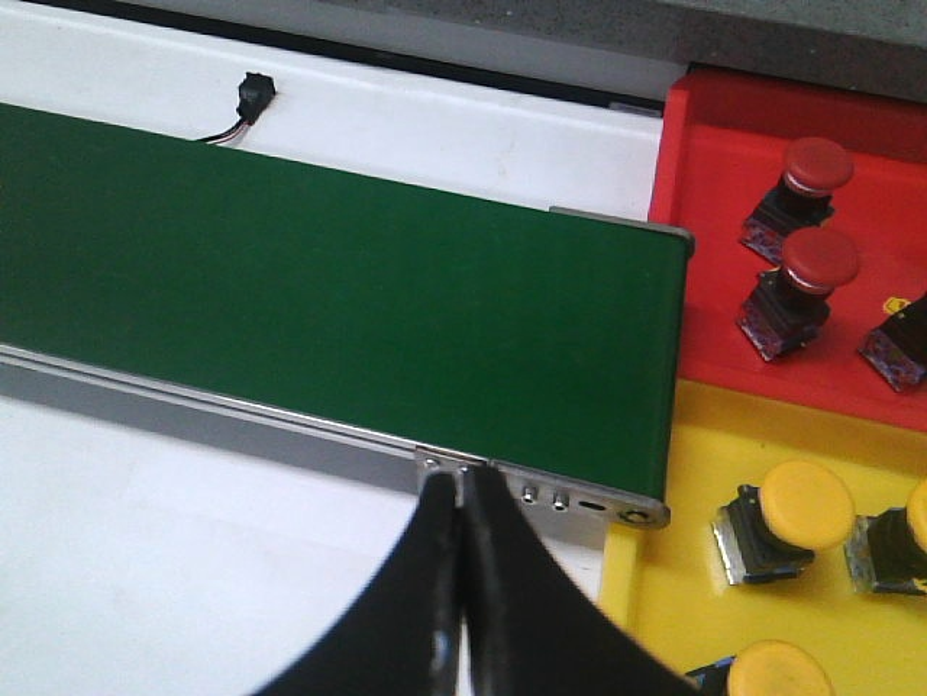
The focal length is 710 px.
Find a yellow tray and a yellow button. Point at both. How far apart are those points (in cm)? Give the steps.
Yellow tray: pixel (668, 590), depth ≈ 34.8 cm
Yellow button: pixel (806, 503), depth ≈ 29.3 cm
Difference in the image plane ≈ 6.8 cm
Depth difference = 34.8 - 29.3 = 5.5 cm
Straight-line distance = √(difference in the image plane² + depth difference²) = √(6.8² + 5.5²) = 8.7 cm
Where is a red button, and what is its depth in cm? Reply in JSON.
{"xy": [819, 166], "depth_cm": 39.6}
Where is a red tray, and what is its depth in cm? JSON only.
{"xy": [732, 122], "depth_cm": 51.0}
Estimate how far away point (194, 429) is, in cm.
39.5
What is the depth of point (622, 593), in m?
0.319
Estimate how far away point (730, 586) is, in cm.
34.8
